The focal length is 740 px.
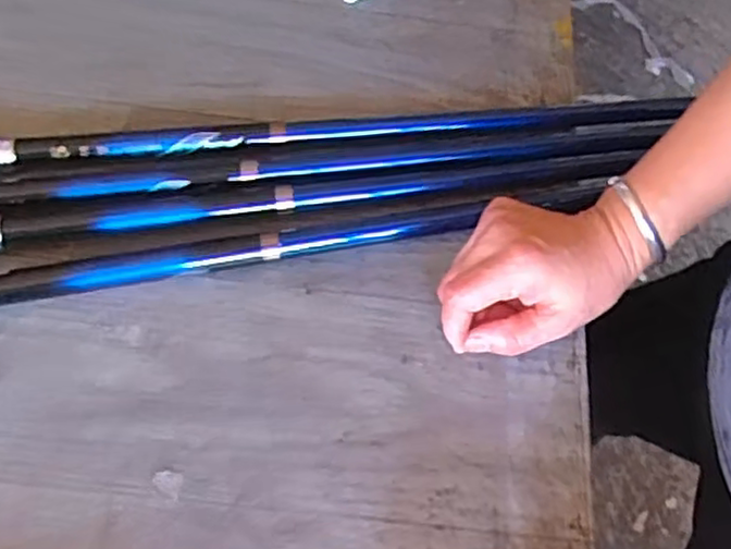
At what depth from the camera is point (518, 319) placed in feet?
1.385

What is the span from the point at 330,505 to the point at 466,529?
2.80 inches

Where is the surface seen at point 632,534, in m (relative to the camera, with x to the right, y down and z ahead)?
(0.413, 0.393, 1.165)

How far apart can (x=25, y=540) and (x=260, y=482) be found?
112 millimetres

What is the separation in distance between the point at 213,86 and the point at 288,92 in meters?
0.053

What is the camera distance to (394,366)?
1.445 ft

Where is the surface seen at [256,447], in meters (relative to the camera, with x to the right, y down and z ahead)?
(-0.057, 0.090, 0.420)

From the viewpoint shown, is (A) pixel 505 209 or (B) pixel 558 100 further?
(B) pixel 558 100

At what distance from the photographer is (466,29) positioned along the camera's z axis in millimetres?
576

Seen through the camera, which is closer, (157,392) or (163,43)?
(157,392)

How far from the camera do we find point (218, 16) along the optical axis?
22.44 inches

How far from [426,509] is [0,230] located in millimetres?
288

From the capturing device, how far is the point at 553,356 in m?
0.443

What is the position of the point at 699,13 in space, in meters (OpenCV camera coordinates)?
(0.824, -0.640, 1.697)

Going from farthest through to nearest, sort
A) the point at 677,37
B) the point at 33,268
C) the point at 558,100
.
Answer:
the point at 677,37
the point at 558,100
the point at 33,268

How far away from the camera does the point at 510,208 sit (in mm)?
442

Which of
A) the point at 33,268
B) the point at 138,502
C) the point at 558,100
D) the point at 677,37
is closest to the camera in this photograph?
the point at 138,502

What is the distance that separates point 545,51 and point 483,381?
0.916 ft

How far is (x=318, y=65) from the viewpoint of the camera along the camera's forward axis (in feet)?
1.801

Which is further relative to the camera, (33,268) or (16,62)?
(16,62)

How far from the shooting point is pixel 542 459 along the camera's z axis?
16.32 inches

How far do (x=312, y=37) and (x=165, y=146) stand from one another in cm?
15.9

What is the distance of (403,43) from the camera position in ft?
1.862
